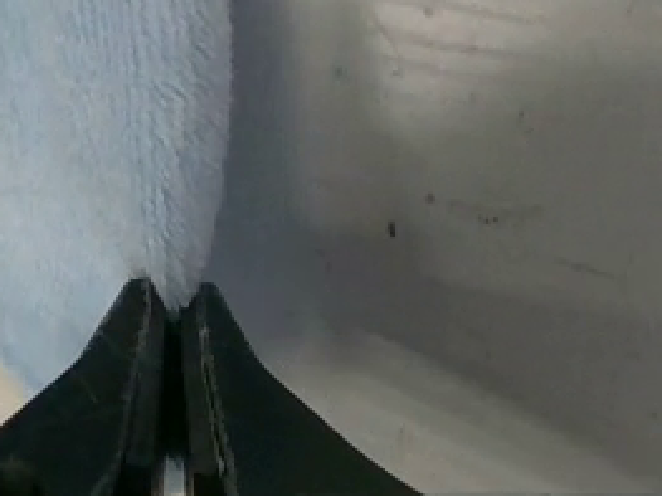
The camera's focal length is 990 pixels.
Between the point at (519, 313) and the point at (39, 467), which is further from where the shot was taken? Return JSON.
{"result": "point at (519, 313)"}
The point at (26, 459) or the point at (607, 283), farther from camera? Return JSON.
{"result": "point at (607, 283)"}
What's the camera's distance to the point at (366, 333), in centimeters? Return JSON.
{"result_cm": 15.8}
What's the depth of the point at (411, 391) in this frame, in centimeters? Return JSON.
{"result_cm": 15.9}
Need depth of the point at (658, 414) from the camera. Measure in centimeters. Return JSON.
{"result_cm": 14.0}
